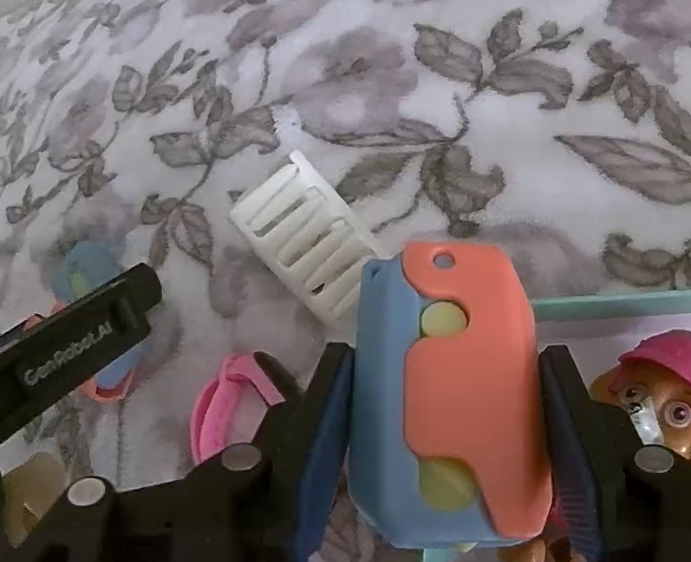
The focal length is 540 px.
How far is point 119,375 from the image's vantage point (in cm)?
21.1

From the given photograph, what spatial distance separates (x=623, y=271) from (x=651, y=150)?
1.98 inches

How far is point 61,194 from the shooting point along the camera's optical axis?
28.9 centimetres

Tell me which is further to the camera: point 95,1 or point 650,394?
point 95,1

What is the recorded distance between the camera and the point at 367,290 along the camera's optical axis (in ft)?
0.41

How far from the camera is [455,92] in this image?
0.21m

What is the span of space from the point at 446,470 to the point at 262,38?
0.826 feet

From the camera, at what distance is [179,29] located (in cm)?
31.2

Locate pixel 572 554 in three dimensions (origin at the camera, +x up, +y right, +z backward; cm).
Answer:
(-7.9, 5.9, -12.6)

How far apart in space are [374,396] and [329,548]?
0.294 ft

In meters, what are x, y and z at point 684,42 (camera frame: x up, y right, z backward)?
(0.101, 0.143, -0.177)

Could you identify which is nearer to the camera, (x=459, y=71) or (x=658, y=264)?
(x=658, y=264)

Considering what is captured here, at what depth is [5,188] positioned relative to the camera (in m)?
0.33

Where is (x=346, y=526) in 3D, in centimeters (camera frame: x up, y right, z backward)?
(-8.3, -0.2, -16.7)

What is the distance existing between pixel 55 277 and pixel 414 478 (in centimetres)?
24.3

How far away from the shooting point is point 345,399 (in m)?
0.11

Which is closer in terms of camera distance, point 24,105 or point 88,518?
point 88,518

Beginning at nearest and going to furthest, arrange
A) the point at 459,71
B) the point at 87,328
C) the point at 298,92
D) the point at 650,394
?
the point at 650,394 < the point at 87,328 < the point at 459,71 < the point at 298,92

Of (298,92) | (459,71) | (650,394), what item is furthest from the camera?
(298,92)

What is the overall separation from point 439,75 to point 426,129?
0.098ft

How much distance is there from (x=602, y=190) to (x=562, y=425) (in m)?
0.11

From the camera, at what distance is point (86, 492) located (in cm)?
7.7

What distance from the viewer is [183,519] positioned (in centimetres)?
7.2
